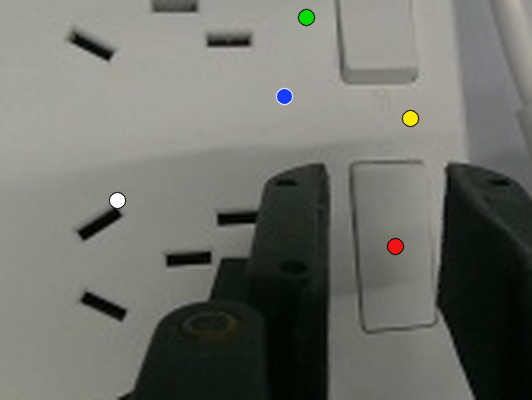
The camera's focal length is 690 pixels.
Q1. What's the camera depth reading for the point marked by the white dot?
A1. Close to 11.7 centimetres.

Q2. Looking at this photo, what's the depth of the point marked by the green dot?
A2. I'd estimate 12.3 centimetres.

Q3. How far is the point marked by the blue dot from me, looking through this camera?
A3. I'd estimate 12.1 centimetres.

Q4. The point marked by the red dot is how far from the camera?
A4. I'd estimate 11.8 centimetres.

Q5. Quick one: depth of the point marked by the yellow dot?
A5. 12.2 centimetres or so.

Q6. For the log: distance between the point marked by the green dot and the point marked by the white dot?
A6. About 4.6 centimetres.

